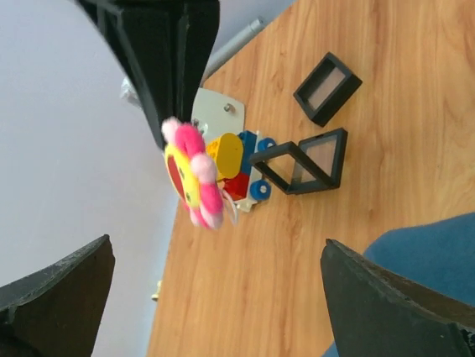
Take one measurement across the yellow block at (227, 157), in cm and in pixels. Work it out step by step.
Actual size: about 5.5 cm
Endpoints: (220, 137), (235, 176)
Size in the image = sqrt((235 - 220)^2 + (176 - 137)^2) = 42 px
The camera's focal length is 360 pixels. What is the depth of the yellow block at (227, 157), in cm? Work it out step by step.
Depth = focal length * actual size / size in the image = 360 * 5.5 / 42 = 47.1 cm
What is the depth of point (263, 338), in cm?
41.0
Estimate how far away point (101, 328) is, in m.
0.63
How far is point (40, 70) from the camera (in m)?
0.66
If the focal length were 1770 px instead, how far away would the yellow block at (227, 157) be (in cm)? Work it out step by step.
Depth = focal length * actual size / size in the image = 1770 * 5.5 / 42 = 231.8 cm
